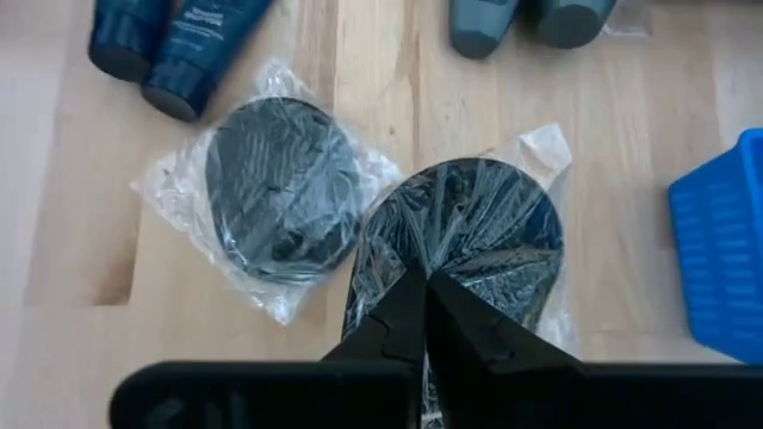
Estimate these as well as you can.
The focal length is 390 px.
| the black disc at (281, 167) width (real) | 2.9 in |
